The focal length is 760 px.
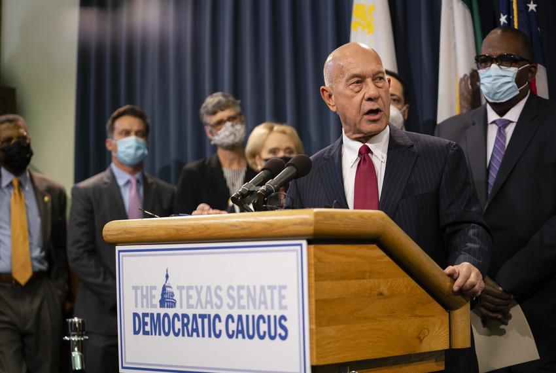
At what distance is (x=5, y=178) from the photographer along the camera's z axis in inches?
188

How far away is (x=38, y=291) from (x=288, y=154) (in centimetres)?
177

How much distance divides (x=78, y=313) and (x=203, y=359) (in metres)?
2.82

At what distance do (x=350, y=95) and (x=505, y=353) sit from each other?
54.5 inches

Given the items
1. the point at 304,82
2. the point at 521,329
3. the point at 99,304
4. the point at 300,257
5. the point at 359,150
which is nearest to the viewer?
the point at 300,257

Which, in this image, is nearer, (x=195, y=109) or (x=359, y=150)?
(x=359, y=150)

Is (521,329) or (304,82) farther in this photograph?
(304,82)

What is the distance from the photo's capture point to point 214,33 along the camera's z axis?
5582mm

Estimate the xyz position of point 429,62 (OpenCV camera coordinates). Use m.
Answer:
(0.93, -0.76, 4.66)

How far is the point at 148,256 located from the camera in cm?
194

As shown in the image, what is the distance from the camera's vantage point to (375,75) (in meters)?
2.45

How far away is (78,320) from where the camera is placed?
97.8 inches

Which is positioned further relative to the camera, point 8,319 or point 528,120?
point 8,319

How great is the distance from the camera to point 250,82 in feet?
17.6

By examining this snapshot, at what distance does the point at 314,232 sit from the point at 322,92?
114 cm

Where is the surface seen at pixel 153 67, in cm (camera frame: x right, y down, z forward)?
(-96, -92, 589)

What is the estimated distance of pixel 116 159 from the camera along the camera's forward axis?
4.79 meters

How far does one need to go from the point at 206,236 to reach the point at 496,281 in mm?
1785

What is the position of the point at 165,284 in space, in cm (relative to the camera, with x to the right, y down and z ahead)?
(-28, 24, 190)

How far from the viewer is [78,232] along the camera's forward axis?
4469 millimetres

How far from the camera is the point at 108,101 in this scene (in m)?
6.04

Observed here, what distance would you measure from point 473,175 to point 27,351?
2.81 m

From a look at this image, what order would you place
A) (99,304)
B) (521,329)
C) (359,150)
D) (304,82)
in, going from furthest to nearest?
1. (304,82)
2. (99,304)
3. (521,329)
4. (359,150)
